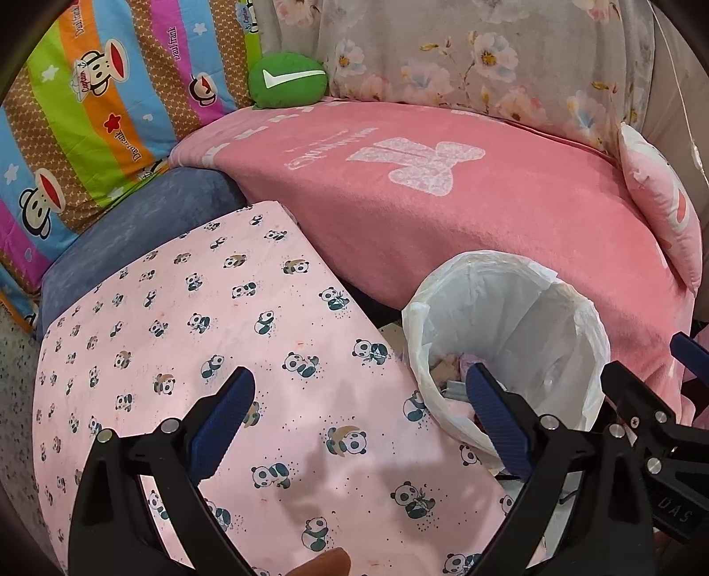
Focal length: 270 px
**Which is nearer in depth, the blue cushion at pixel x=142, y=235 or the panda-print table at pixel x=200, y=346?**
the panda-print table

**how far between pixel x=362, y=507 and the blue cushion at pixel x=142, y=235
[millimetres]**
713 mm

**What's the depth of pixel x=333, y=494 in this frame, in millimetres?**
176 mm

**Estimate the distance from the camera to pixel x=201, y=239. [millimetres]**
415 mm

**Say the depth of pixel x=326, y=514. [millimetres]**
163 mm

